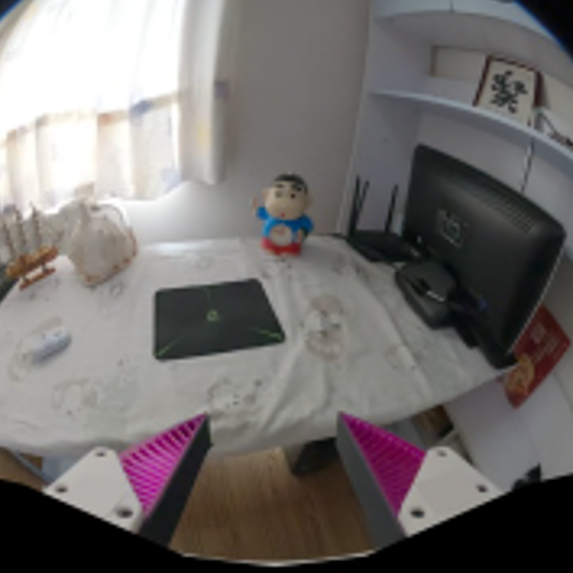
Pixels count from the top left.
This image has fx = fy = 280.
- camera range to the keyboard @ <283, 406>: not visible
- the white cloth-covered table @ <108, 386> z distance from camera: 39 cm
- the surface at <487, 445> distance to camera: 54 cm
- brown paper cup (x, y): no brown paper cup in view
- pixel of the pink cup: not found
- depth offset the surface at <461, 344> relative to the surface at <305, 367>: 11 cm
- black square mouse mat pixel: <218, 315>
